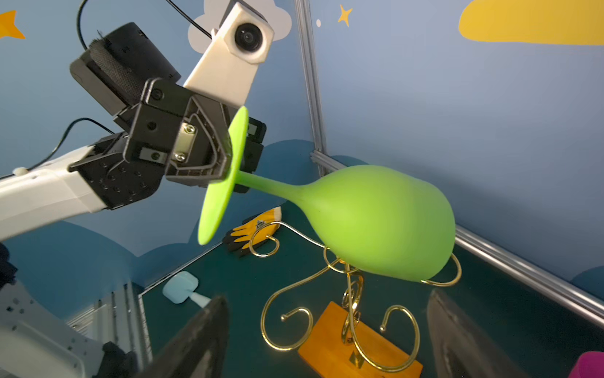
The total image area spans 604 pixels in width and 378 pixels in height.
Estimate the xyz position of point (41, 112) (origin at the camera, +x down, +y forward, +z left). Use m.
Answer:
(-0.152, 0.547, 0.538)

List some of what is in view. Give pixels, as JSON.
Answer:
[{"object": "lime-green plastic wine glass", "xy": [368, 221]}]

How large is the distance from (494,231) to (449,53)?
1.337ft

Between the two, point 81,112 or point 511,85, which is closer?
point 511,85

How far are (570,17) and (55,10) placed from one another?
2.962 ft

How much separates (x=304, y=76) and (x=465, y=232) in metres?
0.676

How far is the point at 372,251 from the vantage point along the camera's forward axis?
17.4 cm

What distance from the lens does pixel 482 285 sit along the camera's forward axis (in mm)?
573

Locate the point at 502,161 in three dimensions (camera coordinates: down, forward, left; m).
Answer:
(-0.054, 0.481, -0.425)

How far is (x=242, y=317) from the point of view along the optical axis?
639 millimetres

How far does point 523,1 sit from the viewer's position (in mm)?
342

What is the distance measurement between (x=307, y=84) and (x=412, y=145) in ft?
1.412

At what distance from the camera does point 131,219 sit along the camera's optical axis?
73.5cm

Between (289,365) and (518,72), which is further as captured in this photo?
(289,365)

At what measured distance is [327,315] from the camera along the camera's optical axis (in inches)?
22.91

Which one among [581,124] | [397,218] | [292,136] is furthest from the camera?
[292,136]

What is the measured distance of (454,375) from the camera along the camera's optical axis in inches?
3.19

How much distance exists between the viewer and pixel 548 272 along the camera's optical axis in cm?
48.2
